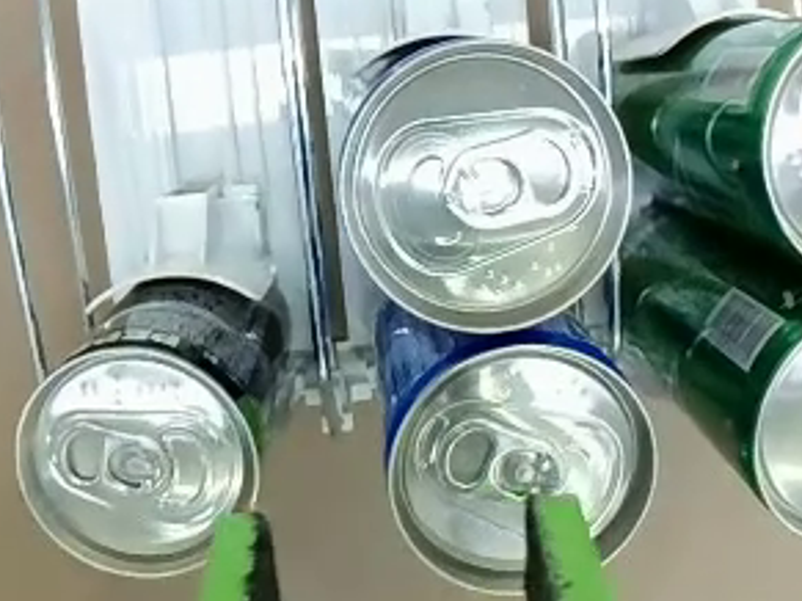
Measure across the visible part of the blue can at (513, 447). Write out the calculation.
True size ≈ 5.1 cm
Endpoints: (387, 447), (654, 447)
Size in the image = 654 - 387 = 267 px
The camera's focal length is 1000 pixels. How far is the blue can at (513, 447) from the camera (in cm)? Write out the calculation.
Depth = focal length · true size / size in the image = 1000 · 5.1 / 267 = 19.1 cm
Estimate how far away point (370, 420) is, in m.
0.330
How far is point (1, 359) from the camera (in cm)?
32.8
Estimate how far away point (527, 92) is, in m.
0.166
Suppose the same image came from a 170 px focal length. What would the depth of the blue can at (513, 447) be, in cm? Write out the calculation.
Depth = focal length · true size / size in the image = 170 · 5.1 / 267 = 3.2 cm
